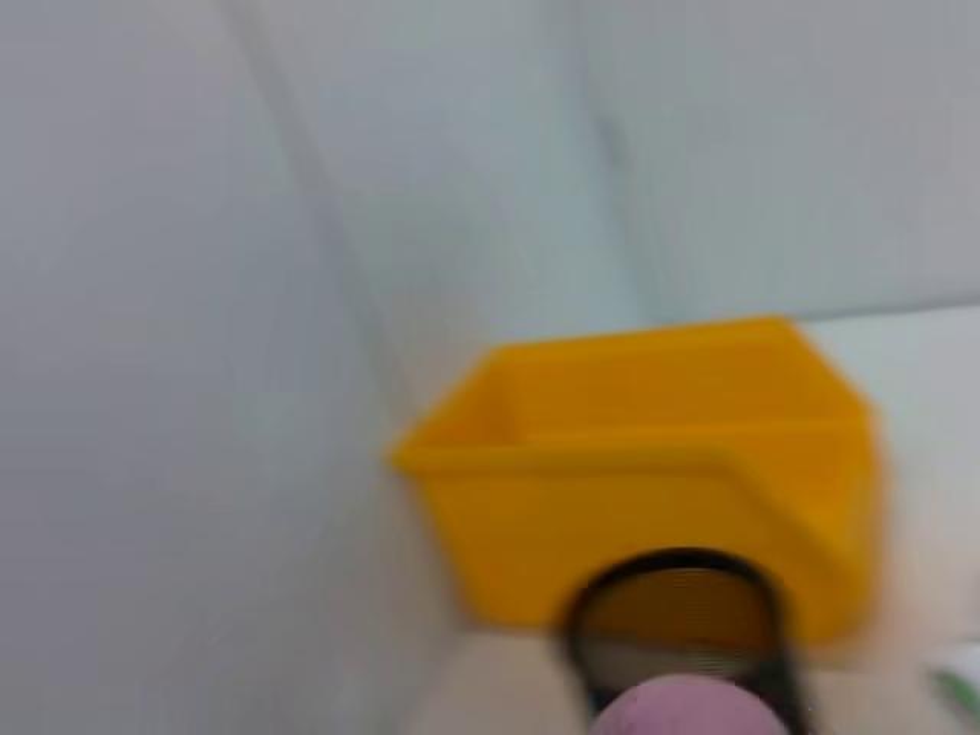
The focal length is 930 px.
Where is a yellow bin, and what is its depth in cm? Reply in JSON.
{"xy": [579, 455], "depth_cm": 41.4}
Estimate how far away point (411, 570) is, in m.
0.491
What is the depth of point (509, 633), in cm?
50.0
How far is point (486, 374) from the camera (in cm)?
55.1
